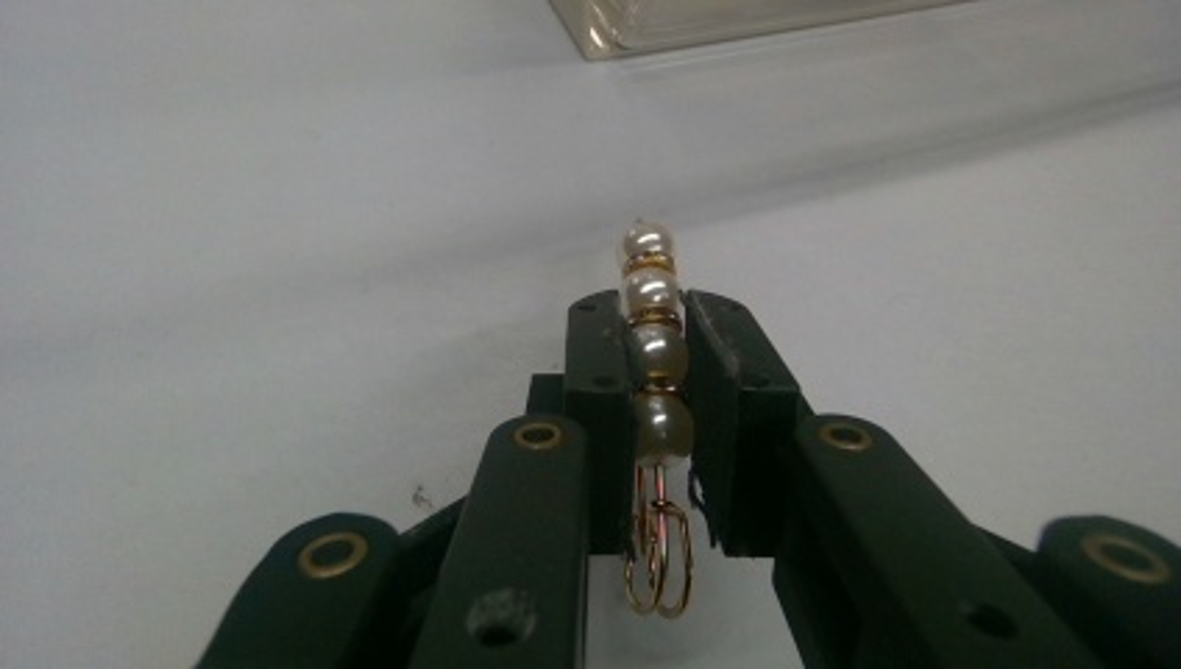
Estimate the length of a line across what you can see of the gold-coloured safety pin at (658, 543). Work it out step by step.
Real size ≈ 2.2 cm
Opposite edges: (658, 466), (658, 611)
Apparent size = 611 - 466 = 145 px
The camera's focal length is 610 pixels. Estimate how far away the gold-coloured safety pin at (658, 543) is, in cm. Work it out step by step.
Depth = focal length × real size / apparent size = 610 × 2.2 / 145 = 9.3 cm
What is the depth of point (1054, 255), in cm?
16.0
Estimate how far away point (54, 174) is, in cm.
14.5
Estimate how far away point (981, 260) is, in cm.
15.7
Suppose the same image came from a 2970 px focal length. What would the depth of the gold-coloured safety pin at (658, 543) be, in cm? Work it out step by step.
Depth = focal length × real size / apparent size = 2970 × 2.2 / 145 = 45.1 cm
